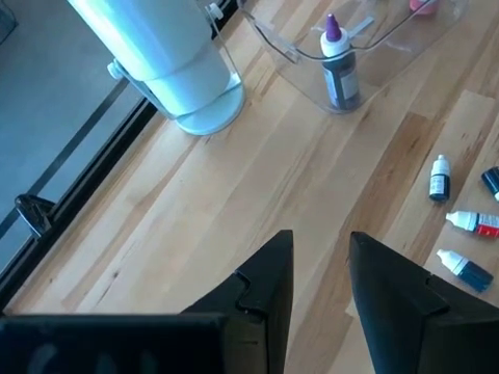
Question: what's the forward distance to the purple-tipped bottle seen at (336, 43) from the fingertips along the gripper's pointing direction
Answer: 26.0 cm.

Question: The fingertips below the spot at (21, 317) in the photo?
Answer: No.

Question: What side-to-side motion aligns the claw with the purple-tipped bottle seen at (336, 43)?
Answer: Right 2.8 cm.

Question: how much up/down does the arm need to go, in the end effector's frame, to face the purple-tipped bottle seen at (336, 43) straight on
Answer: Up 7.8 cm.

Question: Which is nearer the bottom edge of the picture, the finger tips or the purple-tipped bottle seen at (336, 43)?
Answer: The finger tips.

